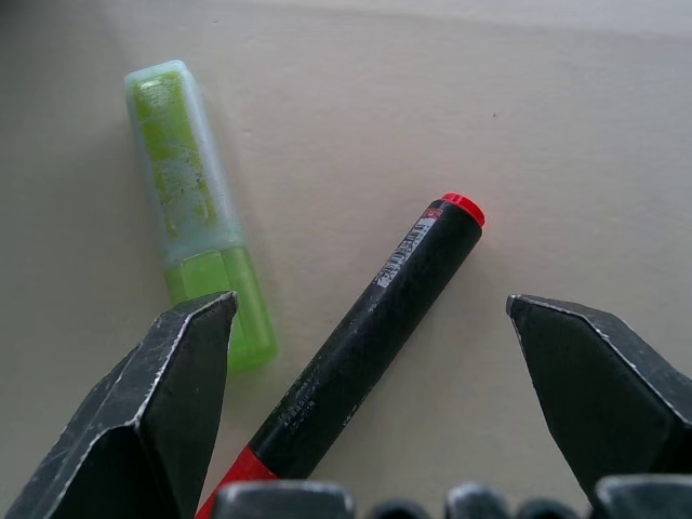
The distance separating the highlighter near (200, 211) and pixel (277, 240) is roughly 26 millimetres.
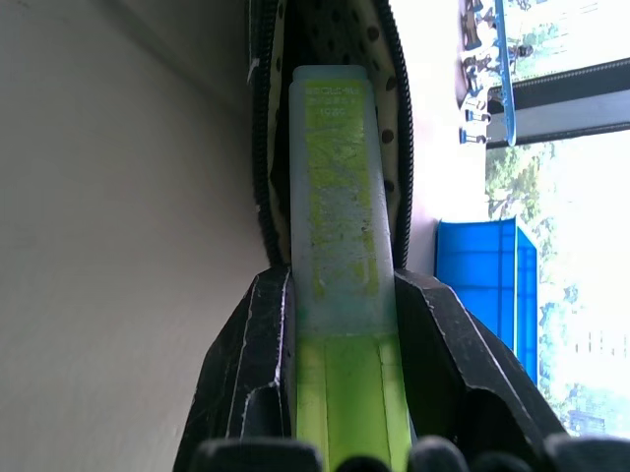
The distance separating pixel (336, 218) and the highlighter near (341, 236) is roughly 5 millimetres.
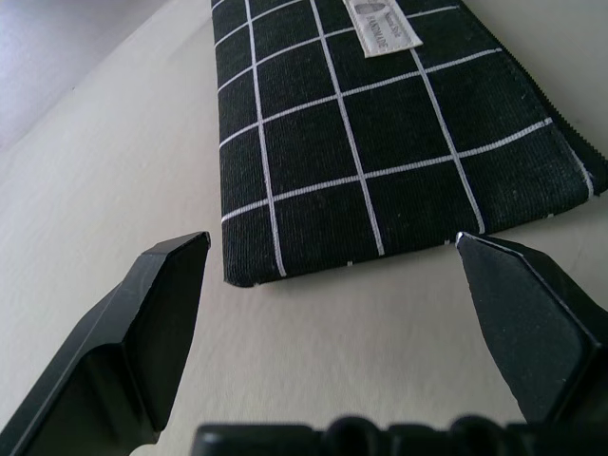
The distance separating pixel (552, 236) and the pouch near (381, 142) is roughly 68 millimetres.
